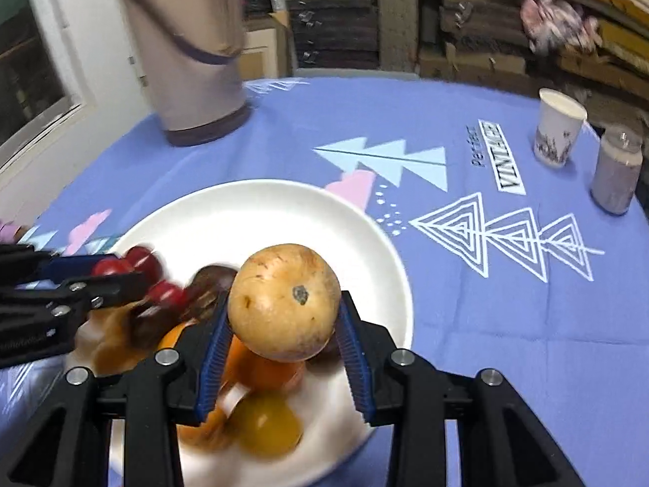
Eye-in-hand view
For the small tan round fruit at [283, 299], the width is four centimetres.
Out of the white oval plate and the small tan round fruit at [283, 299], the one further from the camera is the white oval plate.
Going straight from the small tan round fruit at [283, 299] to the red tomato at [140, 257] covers seventeen centimetres.
